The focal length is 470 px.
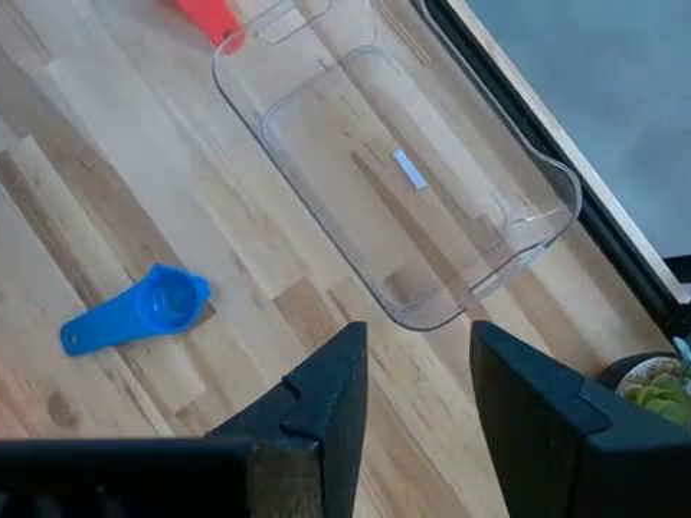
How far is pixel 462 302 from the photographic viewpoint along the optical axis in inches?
16.58

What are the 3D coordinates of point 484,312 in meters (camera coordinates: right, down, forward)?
(0.128, 0.049, 0.420)

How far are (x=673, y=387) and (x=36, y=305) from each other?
1.734ft

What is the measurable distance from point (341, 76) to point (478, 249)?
0.208 meters

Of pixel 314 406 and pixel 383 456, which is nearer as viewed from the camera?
pixel 314 406

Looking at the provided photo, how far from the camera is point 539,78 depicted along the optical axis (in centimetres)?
133.9

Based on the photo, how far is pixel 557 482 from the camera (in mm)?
63

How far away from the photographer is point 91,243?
429mm

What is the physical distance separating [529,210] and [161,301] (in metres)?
0.340

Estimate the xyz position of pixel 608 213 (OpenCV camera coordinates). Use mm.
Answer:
(246, -42, 418)

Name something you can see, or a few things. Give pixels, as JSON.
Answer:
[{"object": "clear basket", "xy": [400, 187]}]

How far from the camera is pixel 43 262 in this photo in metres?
0.427

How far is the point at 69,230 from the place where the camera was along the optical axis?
43.0cm

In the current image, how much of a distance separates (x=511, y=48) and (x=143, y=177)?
4.142ft

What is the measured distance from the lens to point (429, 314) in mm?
420

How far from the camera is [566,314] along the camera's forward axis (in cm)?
41.9

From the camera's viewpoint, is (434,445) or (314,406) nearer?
(314,406)

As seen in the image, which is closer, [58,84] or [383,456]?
[383,456]
